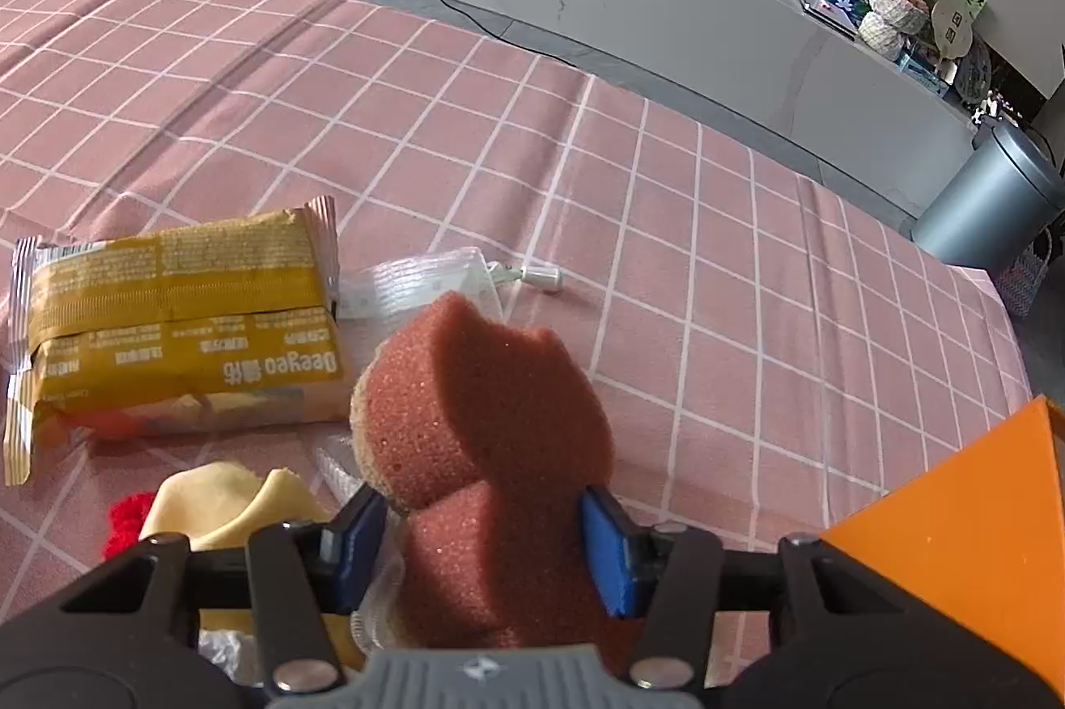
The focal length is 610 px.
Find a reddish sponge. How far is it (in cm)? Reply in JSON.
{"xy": [487, 427], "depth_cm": 12.6}
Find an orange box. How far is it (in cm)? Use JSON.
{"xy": [981, 539], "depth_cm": 11.9}
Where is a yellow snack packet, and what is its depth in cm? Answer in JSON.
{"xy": [180, 314], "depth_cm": 16.5}
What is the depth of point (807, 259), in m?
0.308
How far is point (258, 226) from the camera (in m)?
0.191
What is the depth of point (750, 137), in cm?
120.1
